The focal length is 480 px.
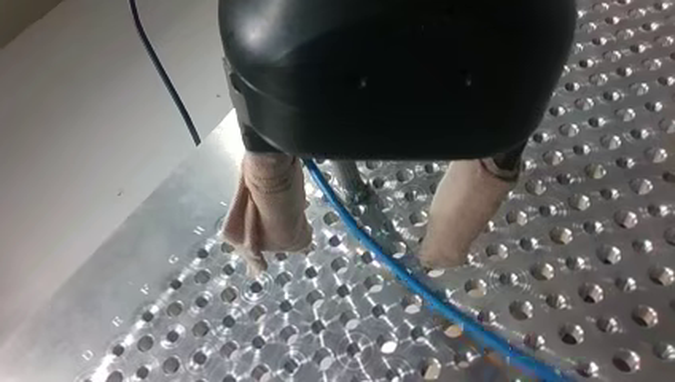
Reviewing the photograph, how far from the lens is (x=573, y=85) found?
0.861ft

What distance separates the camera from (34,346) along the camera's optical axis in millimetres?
244

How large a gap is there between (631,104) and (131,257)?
273mm

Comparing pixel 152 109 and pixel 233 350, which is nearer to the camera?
pixel 233 350

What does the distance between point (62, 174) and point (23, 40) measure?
924 millimetres

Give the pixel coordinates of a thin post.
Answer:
(355,180)

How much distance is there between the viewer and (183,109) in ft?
1.137

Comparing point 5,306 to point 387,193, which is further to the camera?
point 5,306

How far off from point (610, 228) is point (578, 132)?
57mm

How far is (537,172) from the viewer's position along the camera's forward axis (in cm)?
23.6

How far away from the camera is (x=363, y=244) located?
0.235m

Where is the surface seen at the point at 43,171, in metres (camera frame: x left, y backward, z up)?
(0.858, -1.392, 0.100)

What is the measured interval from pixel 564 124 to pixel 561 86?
28 millimetres

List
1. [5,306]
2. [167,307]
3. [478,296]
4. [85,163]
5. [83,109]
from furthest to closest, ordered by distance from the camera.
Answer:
[83,109] → [85,163] → [5,306] → [167,307] → [478,296]

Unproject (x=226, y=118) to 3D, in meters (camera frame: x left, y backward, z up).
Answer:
(0.075, -0.313, 0.057)

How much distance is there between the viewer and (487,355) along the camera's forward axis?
19.2cm

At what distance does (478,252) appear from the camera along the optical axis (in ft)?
0.716

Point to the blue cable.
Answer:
(414, 287)

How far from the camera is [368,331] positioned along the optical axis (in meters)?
0.209
